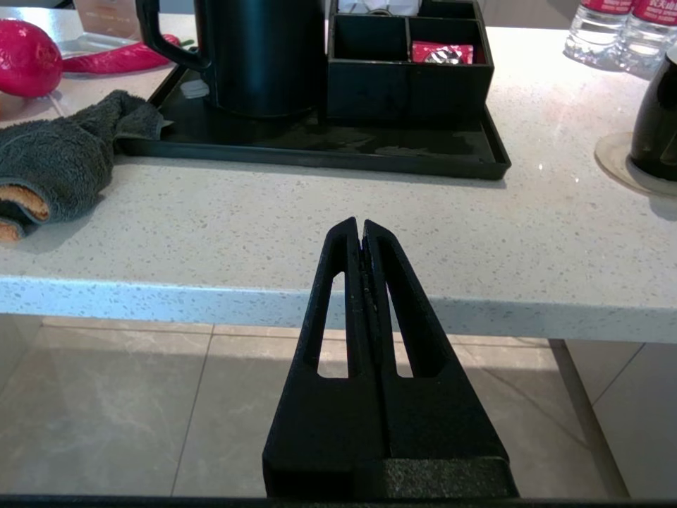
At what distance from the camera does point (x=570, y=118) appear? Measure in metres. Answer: About 0.526 m from the camera.
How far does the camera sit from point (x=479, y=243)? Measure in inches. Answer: Approximately 14.2 in.
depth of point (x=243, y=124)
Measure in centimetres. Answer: 47.0 cm from the camera.
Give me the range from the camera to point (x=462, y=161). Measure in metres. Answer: Its depth is about 0.413 m.
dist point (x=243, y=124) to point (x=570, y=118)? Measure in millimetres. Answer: Close to 364 mm.
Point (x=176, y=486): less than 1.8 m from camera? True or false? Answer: True.
